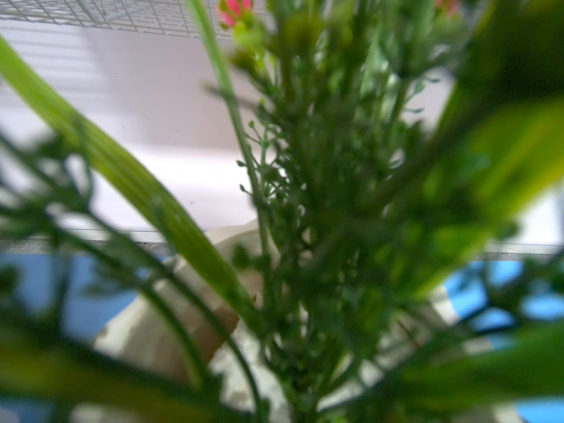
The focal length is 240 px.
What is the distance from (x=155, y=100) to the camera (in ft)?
0.908

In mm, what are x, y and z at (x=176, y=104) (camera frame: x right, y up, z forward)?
(-126, 120, 282)

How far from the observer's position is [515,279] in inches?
3.03

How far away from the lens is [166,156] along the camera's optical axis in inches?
12.55

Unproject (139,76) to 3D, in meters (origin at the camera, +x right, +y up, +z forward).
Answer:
(-0.159, 0.141, 0.263)

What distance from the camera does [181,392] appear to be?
64 millimetres

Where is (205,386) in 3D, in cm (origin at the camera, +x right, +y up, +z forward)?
(-2.1, -4.5, 6.5)

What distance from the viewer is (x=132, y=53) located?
0.253 metres

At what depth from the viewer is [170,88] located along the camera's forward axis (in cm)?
27.2

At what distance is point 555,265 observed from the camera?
70mm

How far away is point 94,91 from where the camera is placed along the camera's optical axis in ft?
0.875

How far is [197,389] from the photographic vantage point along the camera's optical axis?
0.211 ft
